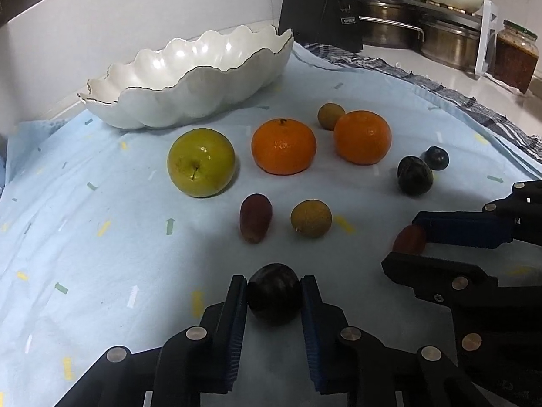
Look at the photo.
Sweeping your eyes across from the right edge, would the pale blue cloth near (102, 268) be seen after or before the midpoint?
after
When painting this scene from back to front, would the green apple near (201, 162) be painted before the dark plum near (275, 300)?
yes
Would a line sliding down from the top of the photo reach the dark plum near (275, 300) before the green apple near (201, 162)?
no
